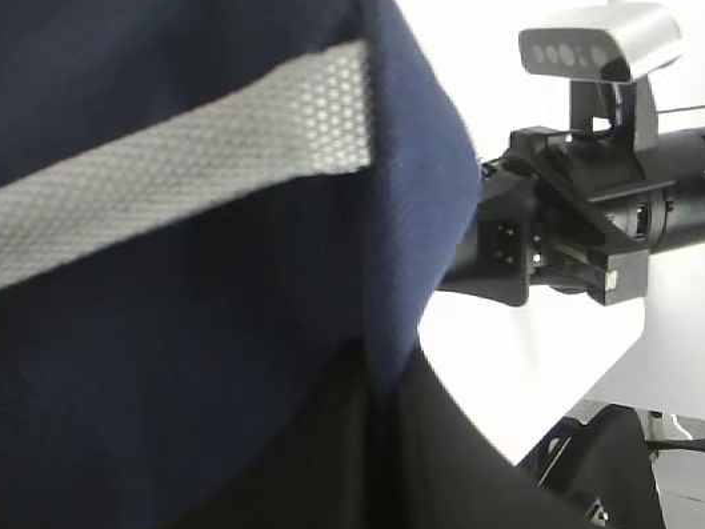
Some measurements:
<question>Quick one: depth of the spot at pixel (328, 143)?
Options: 10.3 cm | 2.4 cm | 4.9 cm</question>
<answer>10.3 cm</answer>
<question>Could you estimate how far the spot at pixel (699, 411) is from the camera?
Options: 83.8 cm | 357.2 cm | 737.5 cm | 173.0 cm</question>
<answer>83.8 cm</answer>
<question>camera to the spot at pixel (484, 368) longer than camera to the spot at pixel (301, 520)?
Options: Yes | No</question>
<answer>Yes</answer>
